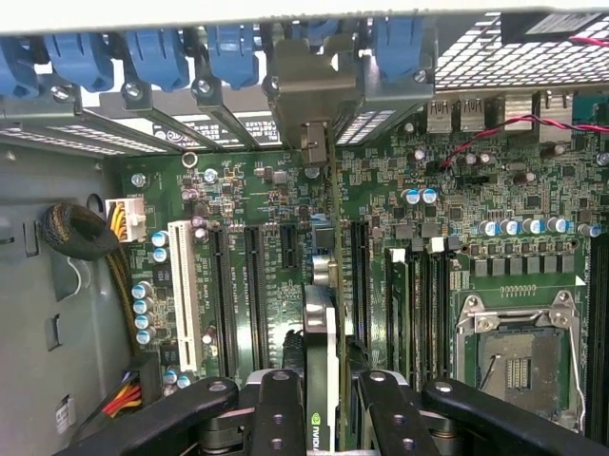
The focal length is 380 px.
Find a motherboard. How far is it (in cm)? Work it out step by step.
Position in the image: (463, 256)
Endpoints: (146, 232), (589, 282)
Size in the image = sqrt((589 - 146)**2 + (282 - 232)**2) = 446 px
Real size ~ 26.6 cm
Distance from the camera = focal length * real size / size in the image = 380 * 26.6 / 446 = 22.7 cm
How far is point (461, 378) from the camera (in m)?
0.23
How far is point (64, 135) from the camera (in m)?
0.13
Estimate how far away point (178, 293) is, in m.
0.21
